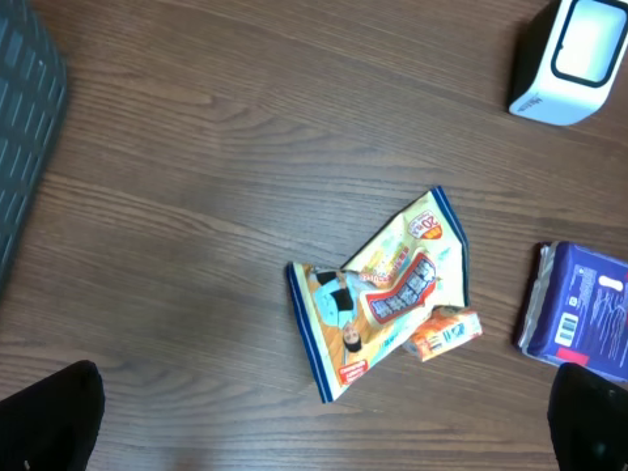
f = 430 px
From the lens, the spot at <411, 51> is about 19.2 inches away.
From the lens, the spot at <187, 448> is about 17.0 inches away.
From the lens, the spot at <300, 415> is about 17.7 inches away.
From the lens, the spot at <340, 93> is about 18.6 inches away.
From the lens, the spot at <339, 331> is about 15.7 inches away.
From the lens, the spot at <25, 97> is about 13.4 inches away.
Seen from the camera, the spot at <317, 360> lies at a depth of 15.9 inches.
